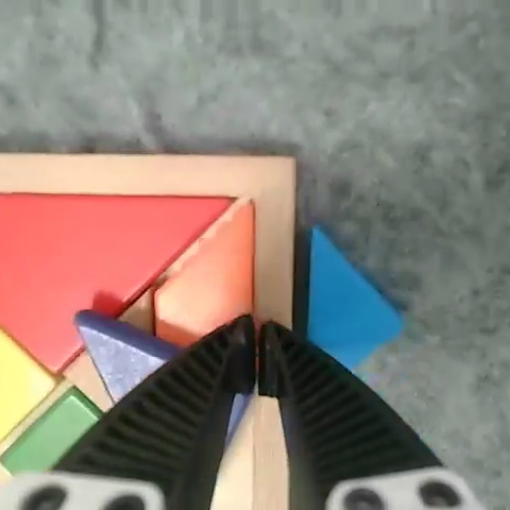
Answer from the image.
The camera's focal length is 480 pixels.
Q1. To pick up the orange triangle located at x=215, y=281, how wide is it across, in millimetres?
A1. I'd say 22 millimetres.

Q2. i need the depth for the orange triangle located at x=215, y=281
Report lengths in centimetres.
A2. 12.0 centimetres.

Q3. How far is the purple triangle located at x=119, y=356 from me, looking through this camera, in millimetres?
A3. 119 millimetres, roughly.

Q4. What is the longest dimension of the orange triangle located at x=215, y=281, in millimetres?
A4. I'd put the orange triangle located at x=215, y=281 at 34 millimetres.

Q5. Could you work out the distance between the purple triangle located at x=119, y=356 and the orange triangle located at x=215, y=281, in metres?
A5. roughly 0.030 metres

